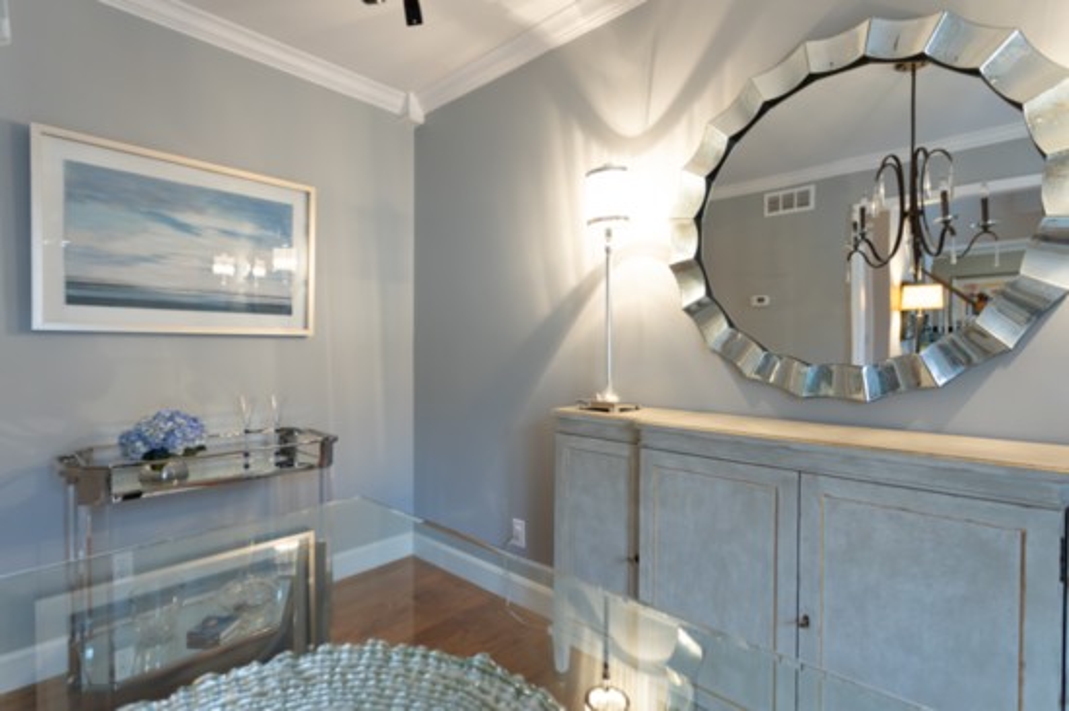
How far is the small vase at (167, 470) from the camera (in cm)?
199.1
